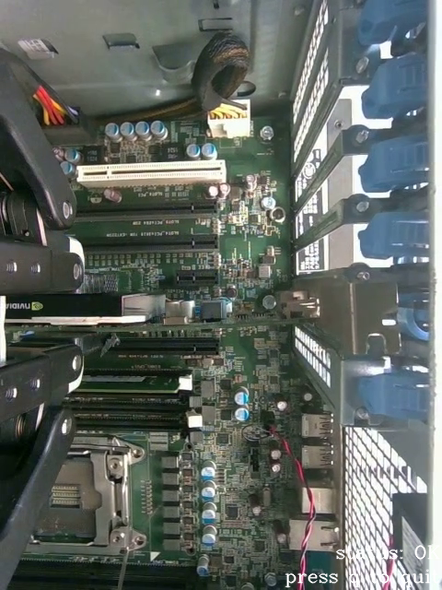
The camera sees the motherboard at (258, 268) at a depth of 21.7 centimeters.
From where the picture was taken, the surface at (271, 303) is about 21.6 centimeters away.
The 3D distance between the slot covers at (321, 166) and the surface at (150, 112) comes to 12.5 centimeters.
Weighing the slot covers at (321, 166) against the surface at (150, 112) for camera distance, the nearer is the slot covers at (321, 166).
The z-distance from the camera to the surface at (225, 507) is 22.2 centimeters.
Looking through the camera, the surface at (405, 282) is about 10.1 centimeters away.
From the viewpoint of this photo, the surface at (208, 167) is 20.5 centimeters away.
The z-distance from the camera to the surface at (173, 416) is 21.8 centimeters.
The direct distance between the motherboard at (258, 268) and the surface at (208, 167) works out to 6.5 centimeters.
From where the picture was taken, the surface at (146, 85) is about 19.3 centimeters away.
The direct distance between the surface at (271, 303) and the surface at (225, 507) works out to 12.9 centimeters.
